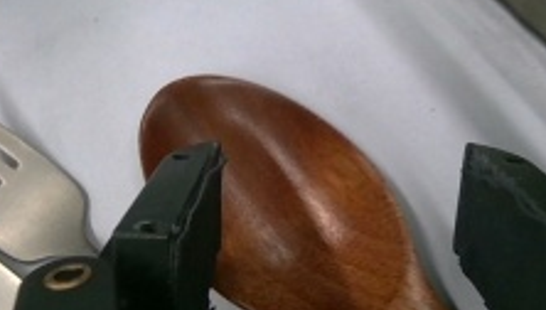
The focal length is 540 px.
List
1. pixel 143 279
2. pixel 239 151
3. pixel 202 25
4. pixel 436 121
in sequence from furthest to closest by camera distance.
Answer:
pixel 202 25, pixel 436 121, pixel 239 151, pixel 143 279

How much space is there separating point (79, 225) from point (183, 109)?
0.048 m

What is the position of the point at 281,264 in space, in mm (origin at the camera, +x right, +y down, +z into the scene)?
(2, 21, 103)

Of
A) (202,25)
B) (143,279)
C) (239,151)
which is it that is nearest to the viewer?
(143,279)

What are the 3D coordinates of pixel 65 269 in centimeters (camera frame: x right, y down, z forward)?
(-2.6, 1.4, 6.7)

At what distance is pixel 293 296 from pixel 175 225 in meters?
0.041

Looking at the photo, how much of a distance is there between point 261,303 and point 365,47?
0.073 meters

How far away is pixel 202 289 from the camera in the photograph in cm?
7.9

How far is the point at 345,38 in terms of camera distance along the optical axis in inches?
5.65

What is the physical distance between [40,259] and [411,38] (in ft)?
0.352

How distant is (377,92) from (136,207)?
78mm

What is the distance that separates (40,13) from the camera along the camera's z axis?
0.548 feet

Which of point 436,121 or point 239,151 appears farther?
point 436,121

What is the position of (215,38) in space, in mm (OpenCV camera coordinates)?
(-16, -33, 151)

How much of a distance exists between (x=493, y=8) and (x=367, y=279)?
85 millimetres

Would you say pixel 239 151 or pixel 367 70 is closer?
pixel 239 151

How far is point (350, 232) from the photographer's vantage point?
4.02 inches

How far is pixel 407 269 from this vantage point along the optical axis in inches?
3.94

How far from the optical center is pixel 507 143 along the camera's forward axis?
0.401 ft

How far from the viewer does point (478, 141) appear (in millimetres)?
124

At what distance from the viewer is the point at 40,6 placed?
0.554 feet

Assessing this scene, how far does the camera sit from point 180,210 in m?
0.072
